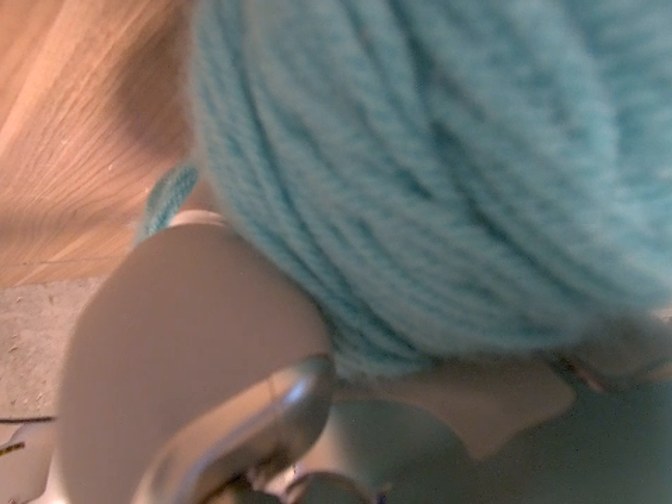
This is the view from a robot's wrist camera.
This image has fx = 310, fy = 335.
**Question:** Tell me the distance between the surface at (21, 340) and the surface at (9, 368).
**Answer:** 5.2 centimeters.

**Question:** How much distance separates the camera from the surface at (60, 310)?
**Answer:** 75.6 centimeters.

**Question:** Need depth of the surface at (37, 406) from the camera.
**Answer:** 70.0 centimeters.

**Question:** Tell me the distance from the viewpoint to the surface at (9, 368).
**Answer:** 68.2 centimeters.

